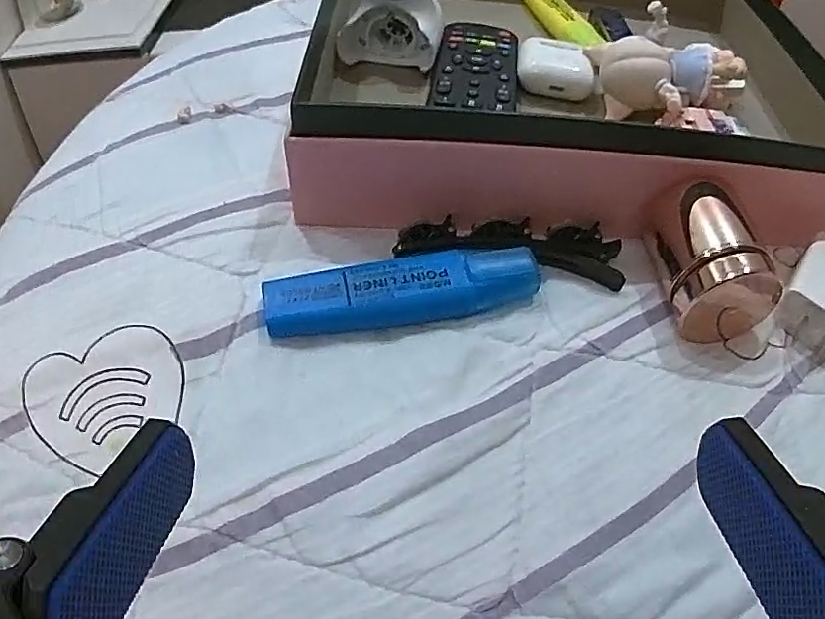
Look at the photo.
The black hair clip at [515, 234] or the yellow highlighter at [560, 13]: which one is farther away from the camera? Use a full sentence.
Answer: Of the black hair clip at [515, 234] and the yellow highlighter at [560, 13], the more remote from the camera is the yellow highlighter.
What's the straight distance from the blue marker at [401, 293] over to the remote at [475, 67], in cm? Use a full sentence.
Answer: The estimated distance from the remote at [475, 67] to the blue marker at [401, 293] is 14.6 cm.
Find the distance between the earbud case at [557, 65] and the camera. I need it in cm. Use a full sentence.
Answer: The earbud case at [557, 65] has a depth from the camera of 30.8 cm.
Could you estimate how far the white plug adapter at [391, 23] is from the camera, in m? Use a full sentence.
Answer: The z-distance from the camera to the white plug adapter at [391, 23] is 0.310 m.
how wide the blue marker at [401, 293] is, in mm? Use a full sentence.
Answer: A gripper closing on the blue marker at [401, 293] needs an opening of about 26 mm.
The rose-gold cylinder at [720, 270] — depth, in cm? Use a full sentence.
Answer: Looking through the camera, the rose-gold cylinder at [720, 270] is about 20.8 cm away.
